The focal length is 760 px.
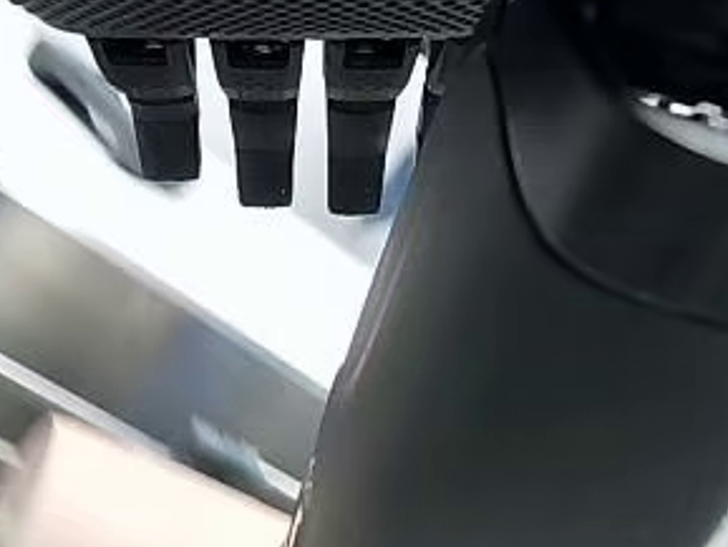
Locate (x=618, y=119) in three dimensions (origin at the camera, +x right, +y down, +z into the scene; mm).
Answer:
(21, -13, 64)

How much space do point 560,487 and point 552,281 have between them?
27mm

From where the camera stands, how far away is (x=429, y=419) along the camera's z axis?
89 millimetres

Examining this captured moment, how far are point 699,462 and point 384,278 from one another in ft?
0.124

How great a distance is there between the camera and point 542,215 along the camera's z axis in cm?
7.0

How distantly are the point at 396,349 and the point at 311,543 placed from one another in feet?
0.134

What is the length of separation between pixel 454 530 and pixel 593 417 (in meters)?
0.025

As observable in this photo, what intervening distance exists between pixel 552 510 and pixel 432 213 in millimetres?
35

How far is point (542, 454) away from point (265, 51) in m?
0.080

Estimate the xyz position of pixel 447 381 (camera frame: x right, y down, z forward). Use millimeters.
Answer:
(9, 11, 85)

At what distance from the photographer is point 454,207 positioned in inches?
3.09

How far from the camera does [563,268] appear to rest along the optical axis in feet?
0.234

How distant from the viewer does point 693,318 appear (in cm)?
7.2

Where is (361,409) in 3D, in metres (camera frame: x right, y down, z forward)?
(0.000, 0.017, 0.098)

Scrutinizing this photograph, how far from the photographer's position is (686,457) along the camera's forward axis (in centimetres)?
8.2

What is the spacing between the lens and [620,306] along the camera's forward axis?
0.072 m

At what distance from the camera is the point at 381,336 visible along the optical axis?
93 millimetres

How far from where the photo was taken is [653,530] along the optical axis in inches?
3.50
